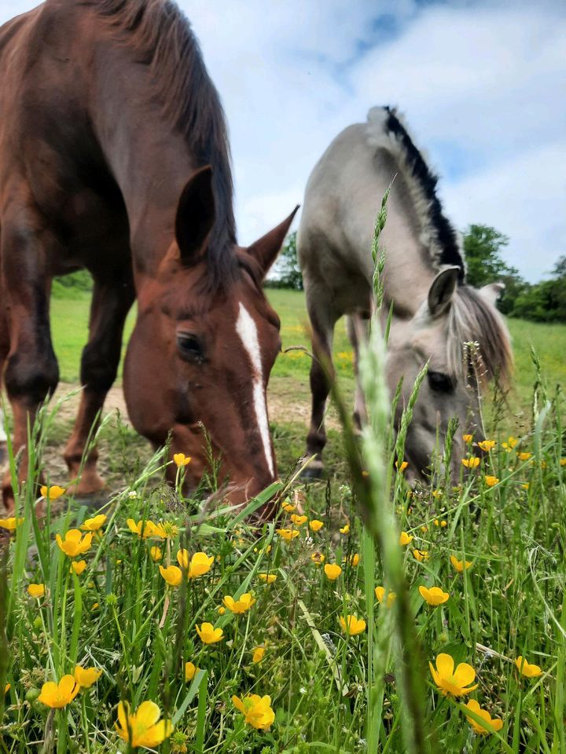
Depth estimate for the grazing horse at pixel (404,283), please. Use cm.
It's 223.9 centimeters away.
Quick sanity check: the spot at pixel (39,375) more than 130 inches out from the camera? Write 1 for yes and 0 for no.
0
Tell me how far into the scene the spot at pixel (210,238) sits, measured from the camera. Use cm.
Maybe 167.3 centimeters.
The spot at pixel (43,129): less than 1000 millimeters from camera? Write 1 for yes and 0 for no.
0
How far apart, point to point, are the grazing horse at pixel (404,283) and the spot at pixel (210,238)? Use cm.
I'd say 78.4 centimeters.
